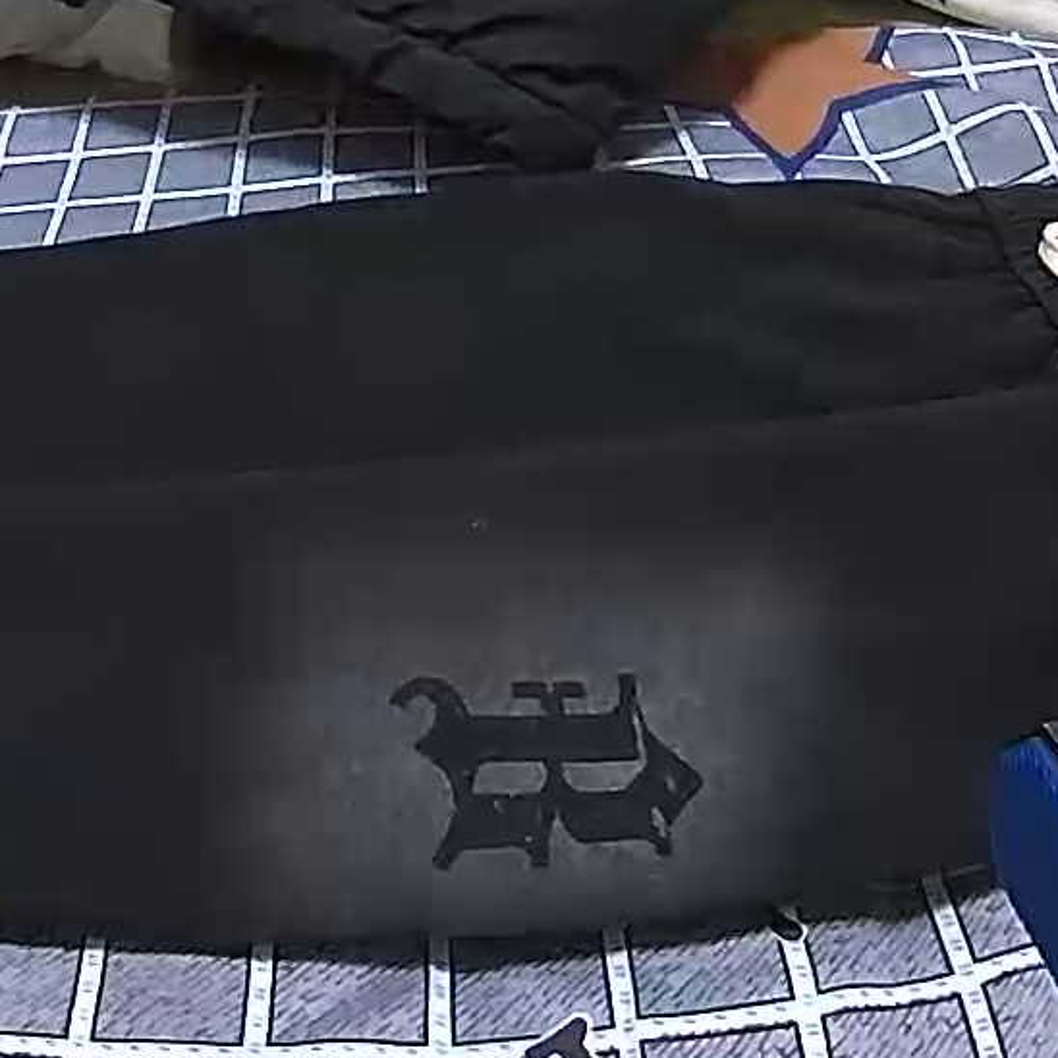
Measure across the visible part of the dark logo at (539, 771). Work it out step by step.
Real size ≈ 6.2 cm
Edge pixels: (440, 774), (693, 768)
Size in pixels = √((693 - 440)² + (774 - 768)²) = 253 px
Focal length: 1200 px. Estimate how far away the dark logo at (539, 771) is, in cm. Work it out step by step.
Distance from the camera = focal length · real size / size in pixels = 1200 · 6.2 / 253 = 29.4 cm
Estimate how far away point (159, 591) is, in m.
0.324
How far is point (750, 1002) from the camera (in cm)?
24.6
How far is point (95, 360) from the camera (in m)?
0.438
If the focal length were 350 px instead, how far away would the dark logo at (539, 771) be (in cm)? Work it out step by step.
Distance from the camera = focal length · real size / size in pixels = 350 · 6.2 / 253 = 8.6 cm
